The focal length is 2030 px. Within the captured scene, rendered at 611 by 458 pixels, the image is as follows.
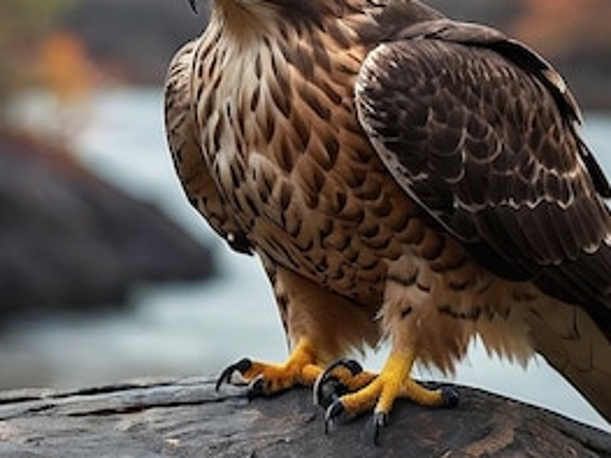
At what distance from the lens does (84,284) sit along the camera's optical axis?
14.7 metres

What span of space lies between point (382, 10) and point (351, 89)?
0.28 metres

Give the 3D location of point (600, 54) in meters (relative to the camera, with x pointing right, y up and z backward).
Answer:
(5.17, 3.05, -35.57)

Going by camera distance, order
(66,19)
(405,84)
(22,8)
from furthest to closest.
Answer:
(66,19) > (22,8) > (405,84)

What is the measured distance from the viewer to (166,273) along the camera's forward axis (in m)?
15.9

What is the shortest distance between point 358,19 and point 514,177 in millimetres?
489

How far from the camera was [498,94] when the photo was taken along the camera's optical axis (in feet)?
14.6

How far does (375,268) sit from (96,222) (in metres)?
11.3

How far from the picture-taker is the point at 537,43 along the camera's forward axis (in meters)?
36.2

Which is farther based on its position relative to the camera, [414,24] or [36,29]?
[36,29]

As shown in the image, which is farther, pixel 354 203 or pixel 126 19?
pixel 126 19

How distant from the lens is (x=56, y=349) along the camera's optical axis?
13.2 metres

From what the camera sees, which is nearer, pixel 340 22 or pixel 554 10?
pixel 340 22

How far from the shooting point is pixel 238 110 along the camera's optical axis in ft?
14.0

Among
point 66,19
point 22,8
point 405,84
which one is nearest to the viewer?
point 405,84

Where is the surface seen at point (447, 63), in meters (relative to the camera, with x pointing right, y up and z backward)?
(0.30, 0.35, -4.34)

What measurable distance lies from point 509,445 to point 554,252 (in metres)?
0.57

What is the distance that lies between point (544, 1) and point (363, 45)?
33011mm

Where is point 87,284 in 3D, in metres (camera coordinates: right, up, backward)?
(-1.59, -0.41, -14.69)

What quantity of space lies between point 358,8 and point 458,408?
35.1 inches

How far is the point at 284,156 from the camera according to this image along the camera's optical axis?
4227 mm

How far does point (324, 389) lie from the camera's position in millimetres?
4308

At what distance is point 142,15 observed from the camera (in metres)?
34.6
